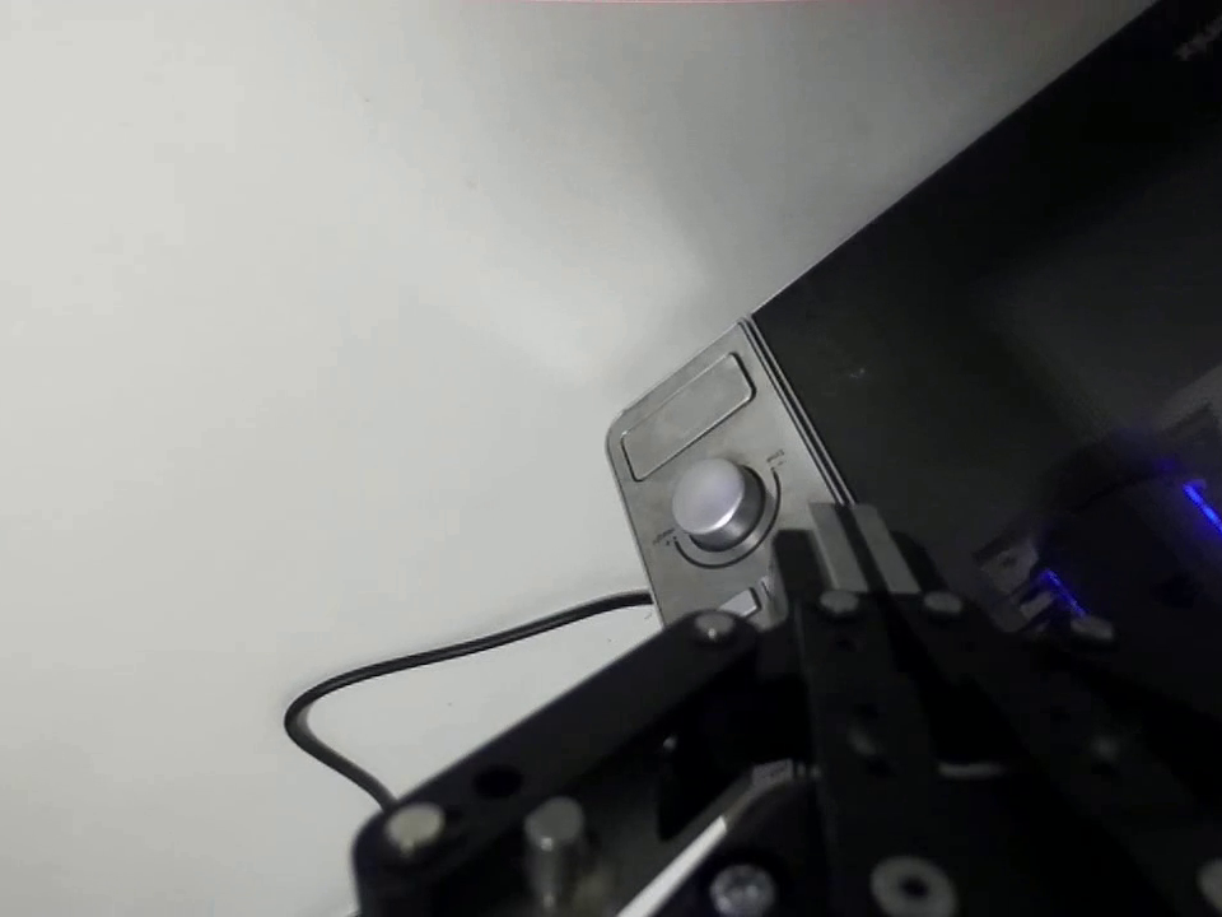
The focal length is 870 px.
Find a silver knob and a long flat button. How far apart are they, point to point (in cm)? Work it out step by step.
Silver knob: at (717, 502), depth ≈ 29.9 cm
Long flat button: at (688, 417), depth ≈ 34.0 cm
Gap across the image ≈ 3.3 cm
Depth gap = 34.0 − 29.9 = 4.1 cm
Straight-line distance = √(gap across the image² + depth gap²) = √(3.3² + 4.1²) = 5.3 cm
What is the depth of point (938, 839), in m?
0.077
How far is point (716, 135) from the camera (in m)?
0.301
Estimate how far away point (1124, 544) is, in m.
0.232
